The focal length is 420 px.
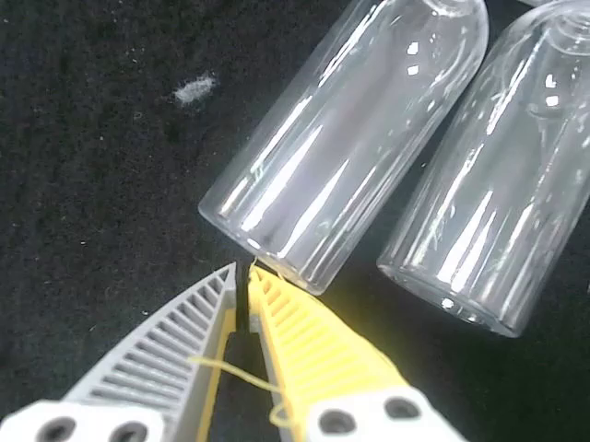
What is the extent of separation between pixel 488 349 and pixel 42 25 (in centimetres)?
18.5

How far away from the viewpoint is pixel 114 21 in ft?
0.474

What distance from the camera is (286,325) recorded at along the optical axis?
107 millimetres

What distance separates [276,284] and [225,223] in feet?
0.083

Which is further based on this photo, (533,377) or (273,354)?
(533,377)

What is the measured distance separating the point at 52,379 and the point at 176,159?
3.16 inches

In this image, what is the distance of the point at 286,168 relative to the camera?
0.130 m

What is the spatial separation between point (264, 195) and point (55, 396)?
9.1cm

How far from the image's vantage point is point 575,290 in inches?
5.50

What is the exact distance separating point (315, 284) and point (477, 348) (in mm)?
57

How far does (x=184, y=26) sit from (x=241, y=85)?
0.029 metres

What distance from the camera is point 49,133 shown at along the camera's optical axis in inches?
5.54

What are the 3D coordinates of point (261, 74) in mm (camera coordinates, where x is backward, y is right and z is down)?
(-144, -8, -49)

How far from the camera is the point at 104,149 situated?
14.1 centimetres

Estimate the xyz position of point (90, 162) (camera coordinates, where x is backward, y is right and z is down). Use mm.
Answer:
(-140, -64, -18)

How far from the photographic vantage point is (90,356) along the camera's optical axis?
134 mm

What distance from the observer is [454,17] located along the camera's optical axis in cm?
13.3

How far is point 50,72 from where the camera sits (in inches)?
5.62

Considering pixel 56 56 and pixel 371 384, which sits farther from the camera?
pixel 56 56

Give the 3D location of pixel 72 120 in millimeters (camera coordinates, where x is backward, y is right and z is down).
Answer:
(-141, -71, -32)
